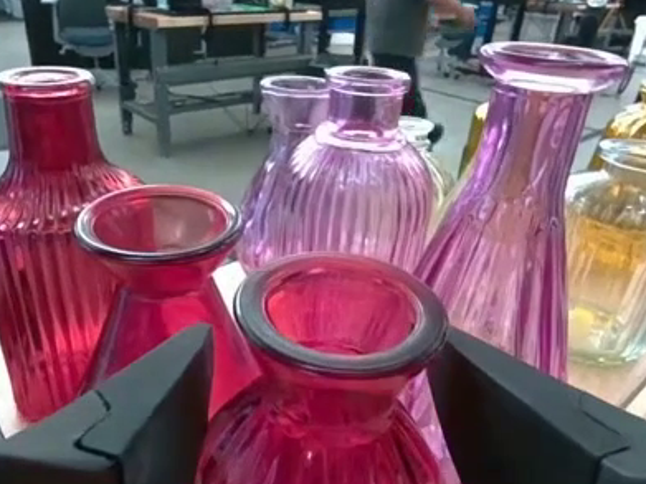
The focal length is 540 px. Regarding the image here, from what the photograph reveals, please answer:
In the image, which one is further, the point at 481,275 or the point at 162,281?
the point at 481,275

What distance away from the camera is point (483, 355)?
3.57 inches

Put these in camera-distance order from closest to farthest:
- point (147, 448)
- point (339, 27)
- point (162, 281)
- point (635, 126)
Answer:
point (147, 448)
point (162, 281)
point (635, 126)
point (339, 27)

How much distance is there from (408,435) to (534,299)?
0.239 ft

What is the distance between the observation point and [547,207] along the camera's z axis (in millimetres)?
148

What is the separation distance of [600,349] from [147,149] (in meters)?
3.58

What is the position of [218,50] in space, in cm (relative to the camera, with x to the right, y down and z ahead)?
(-67.6, -123.5, 343.2)

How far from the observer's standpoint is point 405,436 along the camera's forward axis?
9.7 centimetres

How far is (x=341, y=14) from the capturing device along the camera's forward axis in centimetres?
384.1

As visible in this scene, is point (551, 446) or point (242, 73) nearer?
point (551, 446)

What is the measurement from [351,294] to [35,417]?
152 millimetres

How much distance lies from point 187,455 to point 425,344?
4.2 cm

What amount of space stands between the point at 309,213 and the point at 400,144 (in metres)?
0.04

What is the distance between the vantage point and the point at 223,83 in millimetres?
4065

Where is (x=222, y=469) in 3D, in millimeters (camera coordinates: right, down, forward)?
(-18, 41, 93)

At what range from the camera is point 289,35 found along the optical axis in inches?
149.42

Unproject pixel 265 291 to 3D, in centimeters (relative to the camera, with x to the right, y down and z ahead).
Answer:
(-1.1, 0.9, 9.7)

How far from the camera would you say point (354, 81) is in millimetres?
192

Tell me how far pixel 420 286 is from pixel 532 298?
66 mm

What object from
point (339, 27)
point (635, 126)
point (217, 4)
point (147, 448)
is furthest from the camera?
point (339, 27)

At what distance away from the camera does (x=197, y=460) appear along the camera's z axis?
0.299ft

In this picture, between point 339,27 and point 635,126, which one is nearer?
point 635,126

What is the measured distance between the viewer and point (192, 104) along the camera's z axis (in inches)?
139.51
